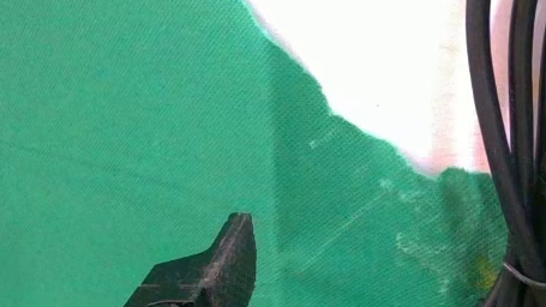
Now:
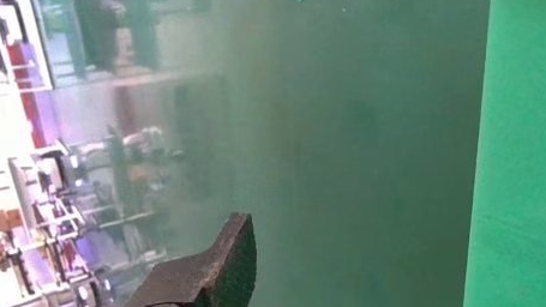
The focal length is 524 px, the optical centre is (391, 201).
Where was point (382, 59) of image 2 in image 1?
out of view
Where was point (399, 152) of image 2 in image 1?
out of view
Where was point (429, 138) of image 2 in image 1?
out of view
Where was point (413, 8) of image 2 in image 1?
out of view
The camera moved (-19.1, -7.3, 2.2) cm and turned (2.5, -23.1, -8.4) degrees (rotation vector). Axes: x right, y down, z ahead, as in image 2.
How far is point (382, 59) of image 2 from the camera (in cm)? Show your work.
In image 1: out of view, so can't triangulate
Estimated depth ≈ 38.1 cm
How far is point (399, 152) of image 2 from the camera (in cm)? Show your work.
In image 1: out of view, so can't triangulate
Estimated depth ≈ 40.1 cm
